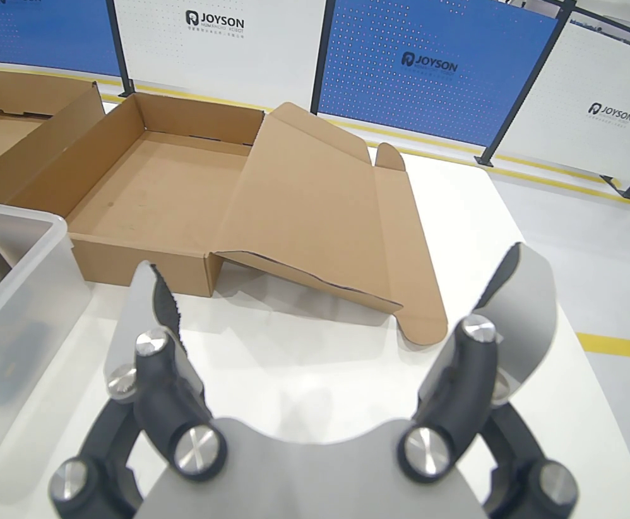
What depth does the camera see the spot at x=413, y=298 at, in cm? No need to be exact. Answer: It's roughly 35 cm from the lens.
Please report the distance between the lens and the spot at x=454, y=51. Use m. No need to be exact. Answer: About 1.89 m from the camera.
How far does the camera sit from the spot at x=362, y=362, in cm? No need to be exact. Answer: Estimated at 30 cm.
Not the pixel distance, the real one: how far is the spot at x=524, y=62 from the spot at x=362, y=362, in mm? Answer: It's about 2503 mm.
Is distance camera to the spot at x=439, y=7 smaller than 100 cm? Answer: No.
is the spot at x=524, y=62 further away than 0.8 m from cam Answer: Yes.
